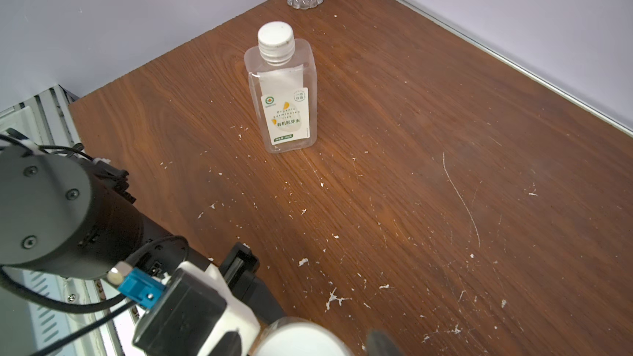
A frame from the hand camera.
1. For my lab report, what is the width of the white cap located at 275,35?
3.9 centimetres
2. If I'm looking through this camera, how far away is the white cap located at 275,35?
27.0 centimetres
